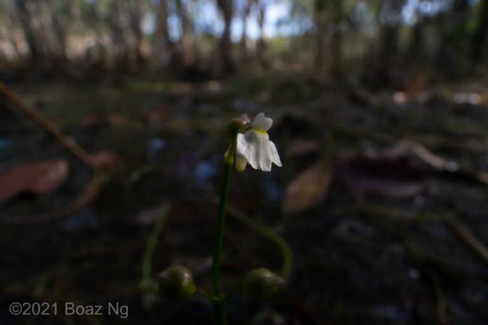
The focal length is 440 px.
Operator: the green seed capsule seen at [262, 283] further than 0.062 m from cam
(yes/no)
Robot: No.
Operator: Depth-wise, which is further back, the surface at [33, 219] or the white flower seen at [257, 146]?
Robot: The surface at [33, 219].
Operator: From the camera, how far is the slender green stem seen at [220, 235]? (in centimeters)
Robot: 4.7 cm.
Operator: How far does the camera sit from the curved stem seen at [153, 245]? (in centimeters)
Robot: 8.2 cm.
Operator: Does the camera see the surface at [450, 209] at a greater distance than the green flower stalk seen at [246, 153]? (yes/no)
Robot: Yes.
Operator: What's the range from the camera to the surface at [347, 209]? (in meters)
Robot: 0.094 m.
